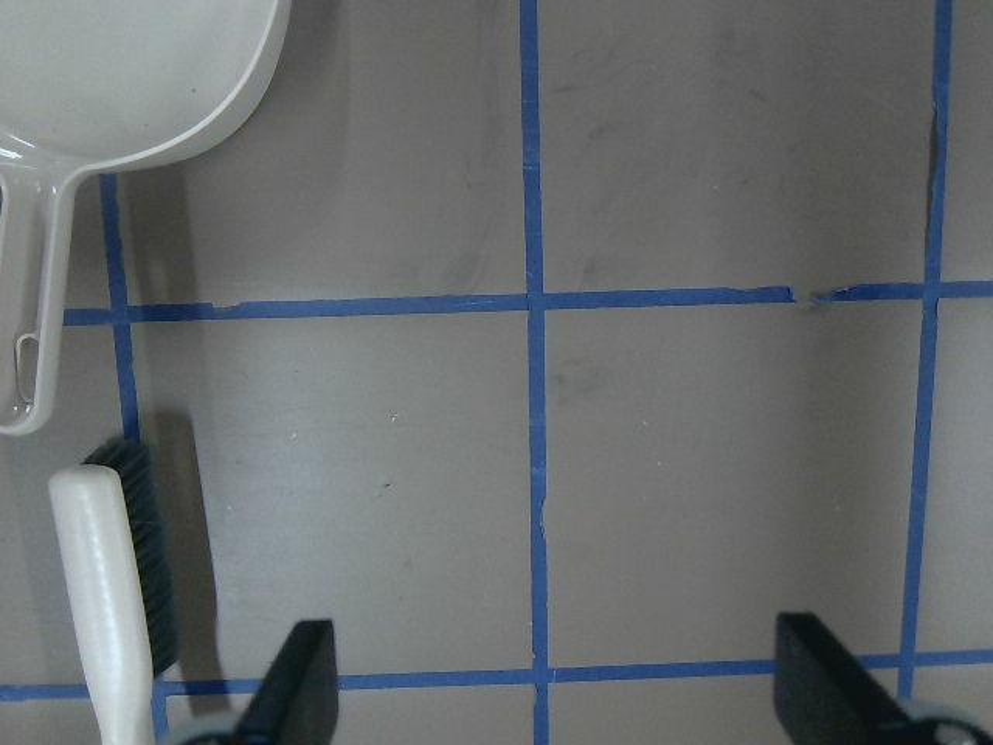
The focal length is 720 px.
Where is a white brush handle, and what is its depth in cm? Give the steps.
Pixel: (87, 497)
Edge pixels: (73, 613), (142, 600)
Size in the image = √((142 - 73)² + (613 - 600)²) = 70 px
Physical size ≈ 3.6 cm
Depth = focal length × physical size / size in the image = 720 × 3.6 / 70 = 37.0 cm
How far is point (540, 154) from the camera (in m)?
0.417
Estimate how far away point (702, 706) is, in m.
0.472
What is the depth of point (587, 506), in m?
0.450
